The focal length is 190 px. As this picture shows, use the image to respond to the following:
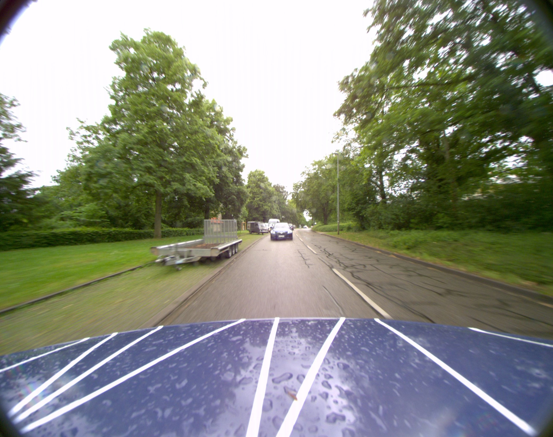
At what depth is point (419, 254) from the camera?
7990 millimetres

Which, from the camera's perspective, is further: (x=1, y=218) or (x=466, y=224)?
(x=1, y=218)

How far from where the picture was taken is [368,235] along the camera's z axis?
15495mm

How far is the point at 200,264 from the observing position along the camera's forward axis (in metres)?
7.18

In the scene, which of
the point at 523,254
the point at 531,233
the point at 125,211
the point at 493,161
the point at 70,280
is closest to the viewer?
the point at 70,280

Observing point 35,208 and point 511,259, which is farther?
point 35,208

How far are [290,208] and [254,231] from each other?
54.1m

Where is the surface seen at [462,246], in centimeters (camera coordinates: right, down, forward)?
(682, 95, 715)

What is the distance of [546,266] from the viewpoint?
4.74 metres

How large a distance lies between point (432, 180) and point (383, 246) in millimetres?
8112

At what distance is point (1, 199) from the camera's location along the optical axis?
11.7 metres

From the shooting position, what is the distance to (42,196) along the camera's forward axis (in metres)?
14.9

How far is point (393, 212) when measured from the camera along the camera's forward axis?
1395 centimetres

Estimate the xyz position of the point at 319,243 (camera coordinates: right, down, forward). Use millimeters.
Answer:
(2985, 1660, 13872)

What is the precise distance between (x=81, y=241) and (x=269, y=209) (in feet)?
114

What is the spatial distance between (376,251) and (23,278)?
1287 cm

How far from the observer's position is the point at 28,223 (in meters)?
14.2

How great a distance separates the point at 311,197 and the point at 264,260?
85.5 feet

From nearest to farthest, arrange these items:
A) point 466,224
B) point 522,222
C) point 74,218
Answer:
point 522,222, point 466,224, point 74,218

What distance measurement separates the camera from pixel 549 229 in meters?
7.25

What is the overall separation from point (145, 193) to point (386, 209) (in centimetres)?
1968

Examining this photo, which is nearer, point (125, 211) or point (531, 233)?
point (531, 233)

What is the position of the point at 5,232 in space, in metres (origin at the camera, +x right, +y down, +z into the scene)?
(-18.99, 0.84, 13.57)
